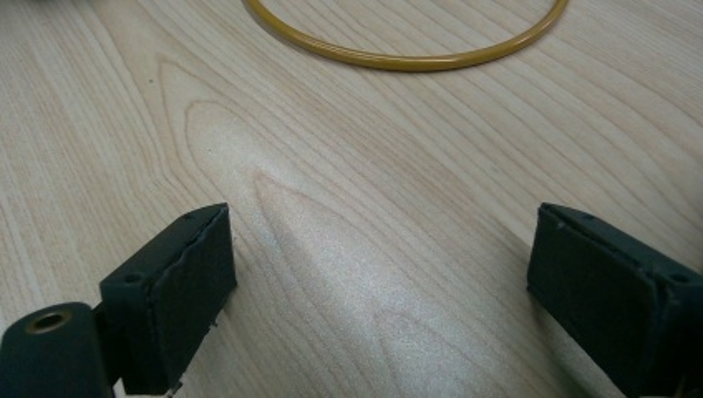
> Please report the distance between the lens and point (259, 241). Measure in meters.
0.107 meters
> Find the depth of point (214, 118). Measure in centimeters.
12.9 centimeters
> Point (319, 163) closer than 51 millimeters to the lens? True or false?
false
